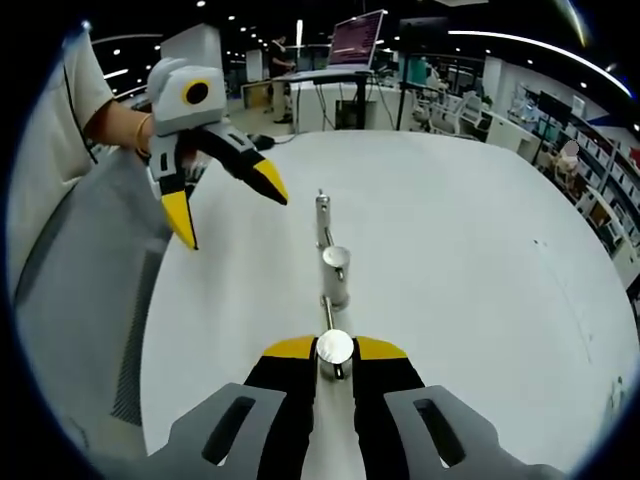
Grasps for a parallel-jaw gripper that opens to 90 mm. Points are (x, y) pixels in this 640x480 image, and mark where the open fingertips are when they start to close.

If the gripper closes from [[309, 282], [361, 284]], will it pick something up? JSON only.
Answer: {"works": true}

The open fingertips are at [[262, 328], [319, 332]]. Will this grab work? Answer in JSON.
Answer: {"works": false, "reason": "misses"}

